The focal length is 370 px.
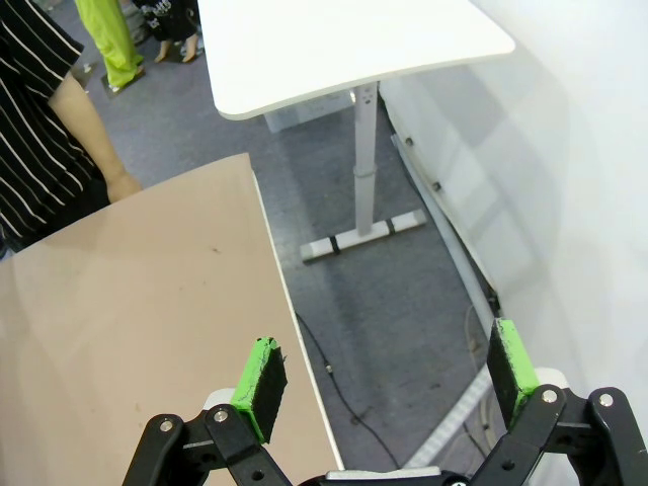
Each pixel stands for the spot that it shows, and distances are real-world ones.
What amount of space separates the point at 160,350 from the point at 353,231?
45.45 inches

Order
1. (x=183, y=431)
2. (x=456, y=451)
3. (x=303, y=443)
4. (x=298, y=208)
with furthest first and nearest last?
(x=298, y=208)
(x=456, y=451)
(x=303, y=443)
(x=183, y=431)

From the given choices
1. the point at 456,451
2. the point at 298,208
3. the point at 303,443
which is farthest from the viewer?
the point at 298,208

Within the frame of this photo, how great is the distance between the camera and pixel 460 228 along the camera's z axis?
4.148 feet

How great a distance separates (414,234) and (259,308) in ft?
3.836

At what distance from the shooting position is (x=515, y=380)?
9.1cm

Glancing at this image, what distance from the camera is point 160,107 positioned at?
206.6 cm

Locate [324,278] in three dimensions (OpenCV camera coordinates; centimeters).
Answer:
(2.5, 9.6, 145.4)

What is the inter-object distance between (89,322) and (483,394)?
1.218 m

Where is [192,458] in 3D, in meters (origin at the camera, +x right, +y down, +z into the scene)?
(-0.035, 0.056, 0.087)

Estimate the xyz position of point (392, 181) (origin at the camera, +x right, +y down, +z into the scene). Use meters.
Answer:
(0.333, -0.327, 1.620)

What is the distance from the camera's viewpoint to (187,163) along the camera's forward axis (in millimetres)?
1816

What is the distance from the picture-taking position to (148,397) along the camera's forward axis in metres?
0.401

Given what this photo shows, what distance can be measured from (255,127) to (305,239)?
30.27 inches

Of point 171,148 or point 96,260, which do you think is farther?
point 171,148

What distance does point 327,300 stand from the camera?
4.630 feet

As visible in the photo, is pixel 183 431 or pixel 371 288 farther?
pixel 371 288

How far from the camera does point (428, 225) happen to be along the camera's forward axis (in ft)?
4.986

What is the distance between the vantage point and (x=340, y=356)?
1308mm

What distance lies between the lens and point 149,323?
0.446m

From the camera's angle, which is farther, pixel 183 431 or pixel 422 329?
pixel 422 329

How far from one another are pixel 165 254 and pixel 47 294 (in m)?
0.223

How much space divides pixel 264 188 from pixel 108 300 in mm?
1290
